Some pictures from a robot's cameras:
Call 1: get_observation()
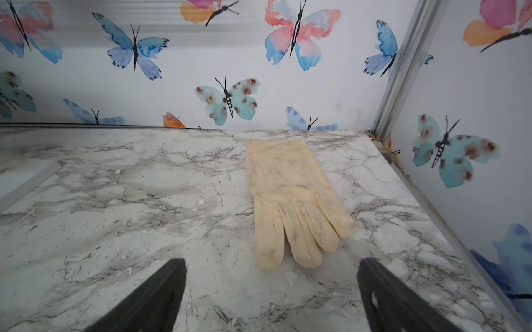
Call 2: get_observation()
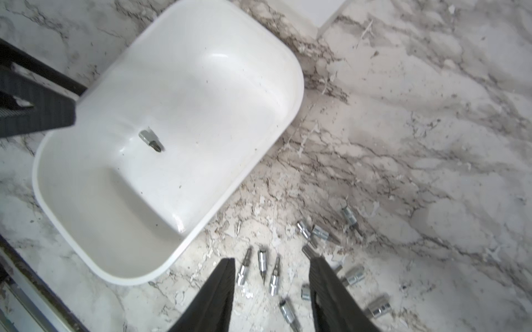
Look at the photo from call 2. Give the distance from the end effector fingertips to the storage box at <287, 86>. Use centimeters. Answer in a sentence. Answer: I estimate 17.0cm.
